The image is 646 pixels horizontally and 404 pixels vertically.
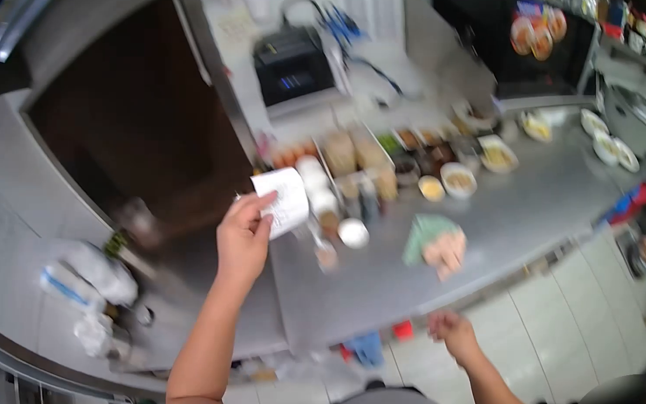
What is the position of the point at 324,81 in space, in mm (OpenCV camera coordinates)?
(0, -251, 517)

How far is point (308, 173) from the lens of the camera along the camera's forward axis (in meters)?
0.856

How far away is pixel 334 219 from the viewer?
0.735m

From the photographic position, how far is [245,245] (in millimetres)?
317

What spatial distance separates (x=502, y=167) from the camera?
2.590ft

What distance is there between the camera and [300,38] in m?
0.453

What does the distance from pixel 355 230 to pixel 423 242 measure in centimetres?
19.3

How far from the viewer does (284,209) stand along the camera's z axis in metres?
0.390

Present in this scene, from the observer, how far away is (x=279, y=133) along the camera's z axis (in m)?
0.843

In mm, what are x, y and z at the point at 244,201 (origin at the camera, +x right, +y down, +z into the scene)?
(-103, -2, 342)

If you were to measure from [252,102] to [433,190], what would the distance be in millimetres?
608

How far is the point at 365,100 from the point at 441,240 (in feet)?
1.627

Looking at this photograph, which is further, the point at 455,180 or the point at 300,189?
the point at 455,180

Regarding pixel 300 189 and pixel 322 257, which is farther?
pixel 322 257

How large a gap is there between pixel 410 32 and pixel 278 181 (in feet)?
2.063

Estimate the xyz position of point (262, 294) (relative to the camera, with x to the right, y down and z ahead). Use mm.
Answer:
(-167, 245, 680)

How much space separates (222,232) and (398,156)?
0.642 metres

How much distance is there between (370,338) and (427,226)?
0.344 meters

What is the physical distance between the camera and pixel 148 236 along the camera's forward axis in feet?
3.021

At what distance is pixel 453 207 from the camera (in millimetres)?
774
